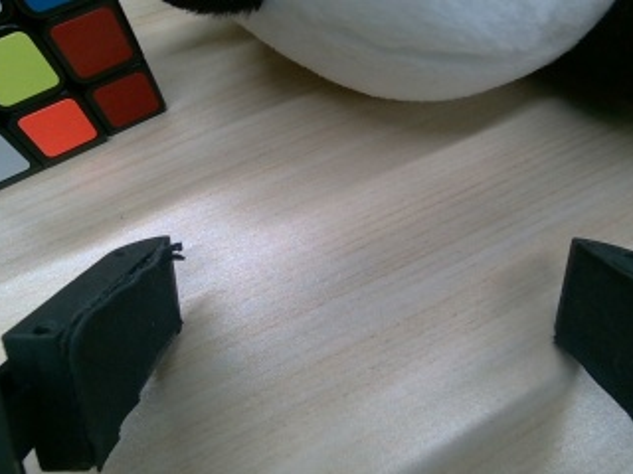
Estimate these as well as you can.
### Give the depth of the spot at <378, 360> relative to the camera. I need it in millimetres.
That's 97 mm.

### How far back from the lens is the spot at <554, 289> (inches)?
Maybe 4.1 in.

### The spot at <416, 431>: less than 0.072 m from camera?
no

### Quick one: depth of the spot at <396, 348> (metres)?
0.098 m.

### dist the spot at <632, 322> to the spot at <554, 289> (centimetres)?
Looks like 3.6 cm.

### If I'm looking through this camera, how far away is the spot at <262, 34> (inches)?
About 4.0 in from the camera.

